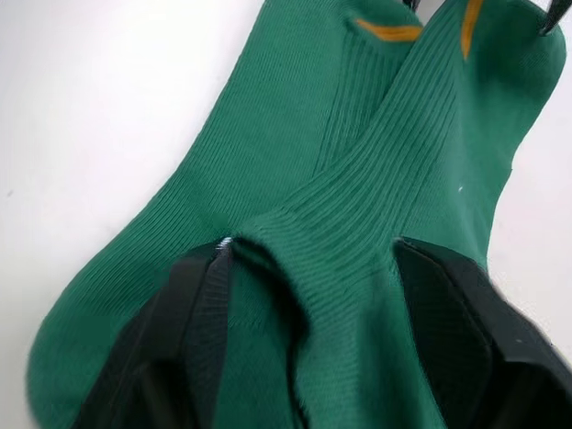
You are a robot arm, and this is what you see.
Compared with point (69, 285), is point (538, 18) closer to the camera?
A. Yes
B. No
B
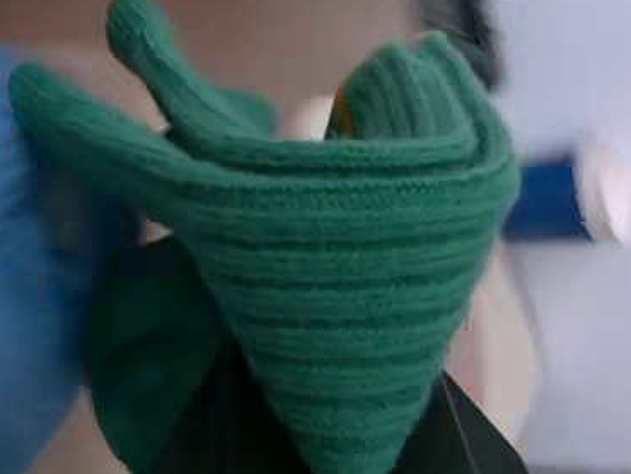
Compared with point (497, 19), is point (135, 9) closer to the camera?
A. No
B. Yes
B
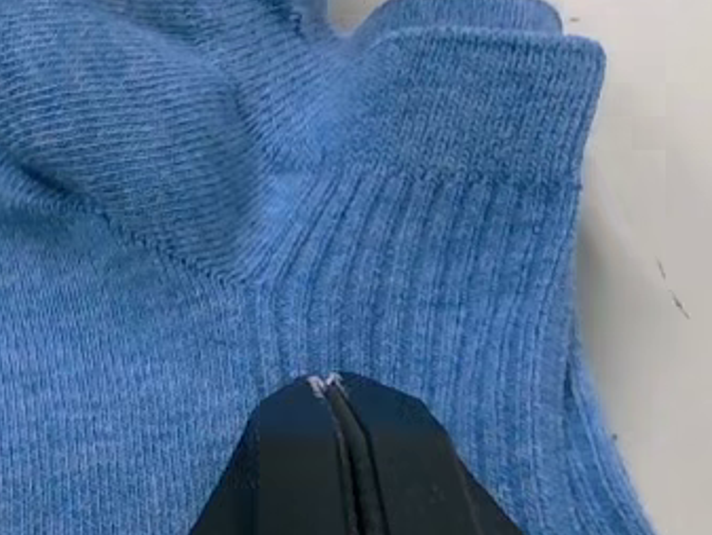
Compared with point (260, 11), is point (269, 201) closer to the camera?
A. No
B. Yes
B
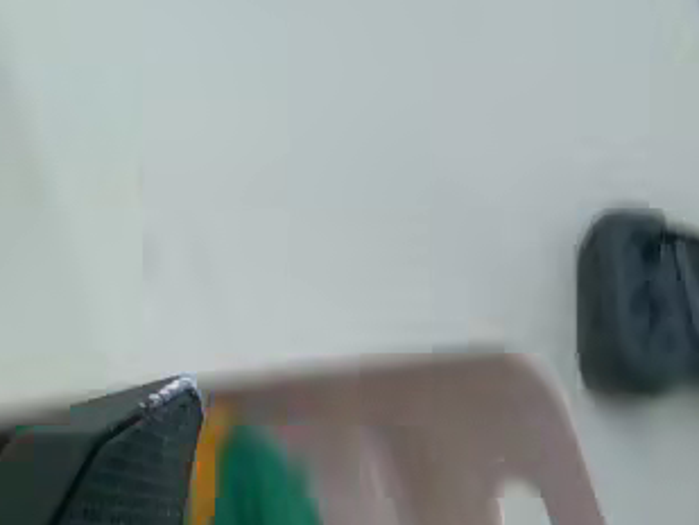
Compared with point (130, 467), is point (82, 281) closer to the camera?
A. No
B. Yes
A
